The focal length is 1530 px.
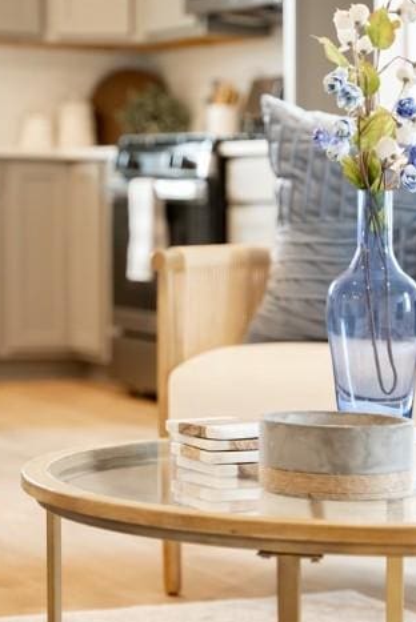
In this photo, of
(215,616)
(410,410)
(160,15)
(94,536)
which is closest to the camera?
(410,410)

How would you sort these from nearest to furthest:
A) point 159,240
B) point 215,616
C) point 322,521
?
point 322,521, point 215,616, point 159,240

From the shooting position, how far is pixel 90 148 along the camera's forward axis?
6.11 metres

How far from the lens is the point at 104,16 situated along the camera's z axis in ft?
21.5

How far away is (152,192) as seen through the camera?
537 cm

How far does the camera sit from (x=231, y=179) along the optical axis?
16.9 ft

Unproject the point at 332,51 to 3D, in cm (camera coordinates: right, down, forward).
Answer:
(15, -32, 189)

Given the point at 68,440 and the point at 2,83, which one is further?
the point at 2,83

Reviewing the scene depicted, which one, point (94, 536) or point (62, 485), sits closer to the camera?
point (62, 485)

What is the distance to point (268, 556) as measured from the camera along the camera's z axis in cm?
138

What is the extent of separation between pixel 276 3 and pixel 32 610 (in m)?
3.35

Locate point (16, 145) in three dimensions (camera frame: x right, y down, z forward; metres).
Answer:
(-0.86, -0.74, 6.86)

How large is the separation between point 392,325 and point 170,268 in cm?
92

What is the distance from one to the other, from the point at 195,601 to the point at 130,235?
10.2 ft

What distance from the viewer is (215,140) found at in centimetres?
515

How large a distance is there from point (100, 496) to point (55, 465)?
10.1 inches

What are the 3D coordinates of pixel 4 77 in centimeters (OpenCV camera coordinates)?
(-91, -105, 688)

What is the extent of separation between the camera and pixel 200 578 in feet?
9.18

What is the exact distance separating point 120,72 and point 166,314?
434 centimetres

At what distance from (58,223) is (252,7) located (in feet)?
4.22

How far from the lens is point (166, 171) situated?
5.36 m

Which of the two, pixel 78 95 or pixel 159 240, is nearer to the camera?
pixel 159 240

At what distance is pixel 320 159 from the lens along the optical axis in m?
2.87
